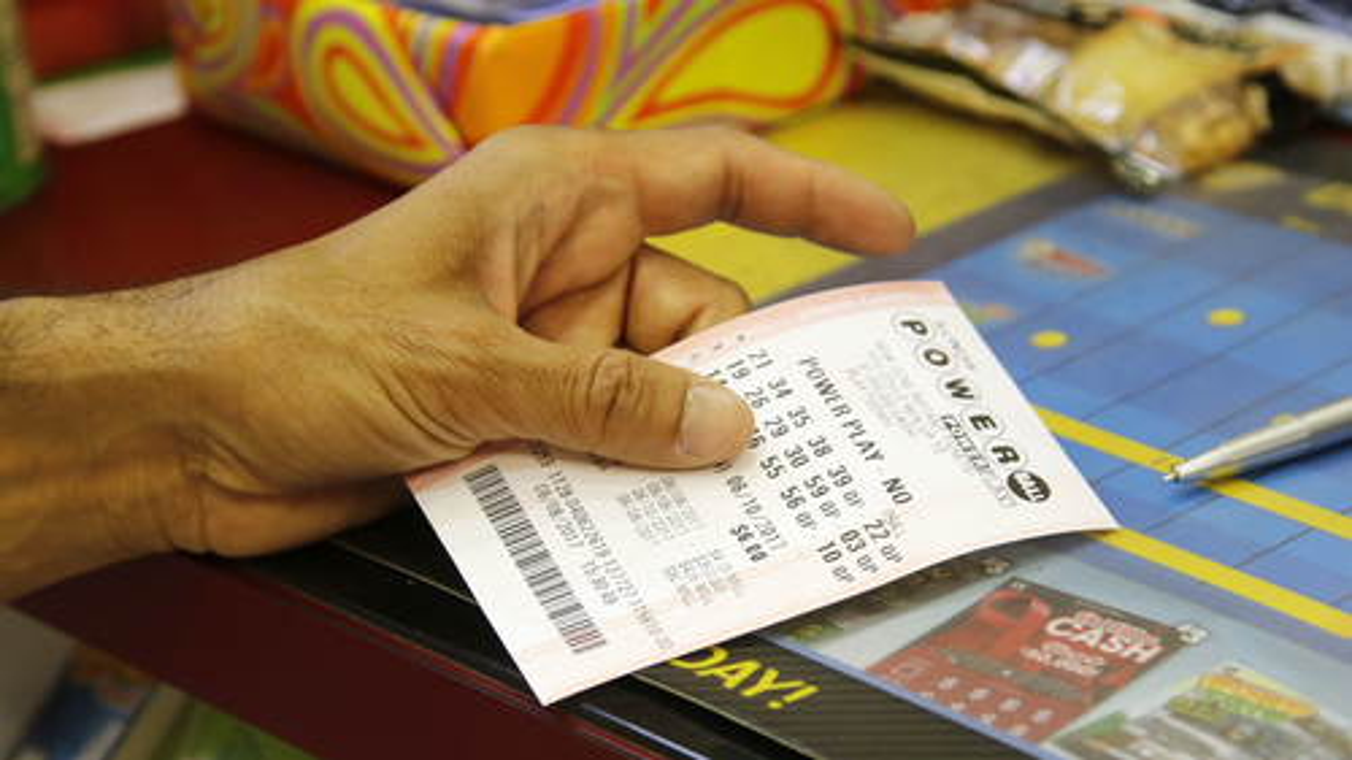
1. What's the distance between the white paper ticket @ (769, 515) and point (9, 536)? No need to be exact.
approx. 184 mm
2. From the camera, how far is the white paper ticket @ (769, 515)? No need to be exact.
approx. 385 mm
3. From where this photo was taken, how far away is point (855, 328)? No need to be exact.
approx. 416 mm
